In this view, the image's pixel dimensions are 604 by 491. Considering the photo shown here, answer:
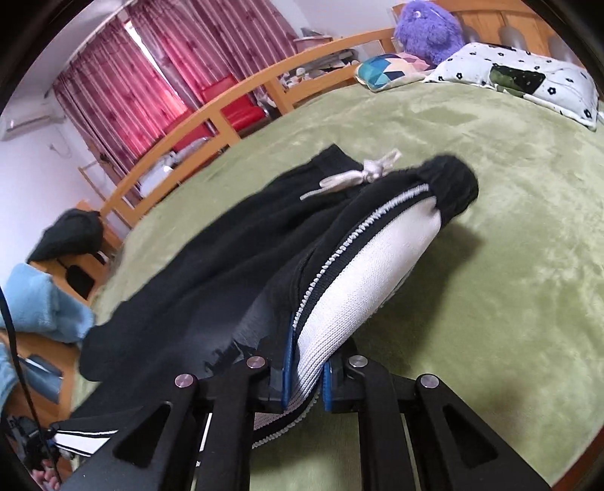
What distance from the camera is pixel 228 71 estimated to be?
5.116 ft

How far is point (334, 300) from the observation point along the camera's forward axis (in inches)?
3.72

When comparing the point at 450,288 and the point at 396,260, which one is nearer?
the point at 396,260

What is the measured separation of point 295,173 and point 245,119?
1.51 meters

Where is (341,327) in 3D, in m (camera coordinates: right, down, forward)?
(0.014, 0.028, 0.090)

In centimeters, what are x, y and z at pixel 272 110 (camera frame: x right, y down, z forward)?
(-25.6, -111.6, 150.8)

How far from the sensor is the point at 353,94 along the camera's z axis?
73.9 cm

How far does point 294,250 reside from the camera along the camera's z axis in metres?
0.26

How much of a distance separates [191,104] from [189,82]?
23.5 centimetres

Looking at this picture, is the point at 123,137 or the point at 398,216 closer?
the point at 398,216

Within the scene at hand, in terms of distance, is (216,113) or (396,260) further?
(216,113)

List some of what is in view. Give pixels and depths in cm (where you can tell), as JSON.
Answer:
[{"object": "purple plush toy", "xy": [426, 30]}, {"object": "patterned cushion", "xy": [384, 70], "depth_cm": 63.1}, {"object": "wooden bed rail", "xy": [211, 117], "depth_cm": 80.1}, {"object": "floral pillow", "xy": [529, 79]}]

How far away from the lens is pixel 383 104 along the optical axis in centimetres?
54.2

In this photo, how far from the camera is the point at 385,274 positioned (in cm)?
9.7

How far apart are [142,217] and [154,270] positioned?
2.164 feet

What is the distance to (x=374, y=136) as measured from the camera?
0.42 metres

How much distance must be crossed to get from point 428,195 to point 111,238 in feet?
4.59

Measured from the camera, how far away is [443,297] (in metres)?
0.17
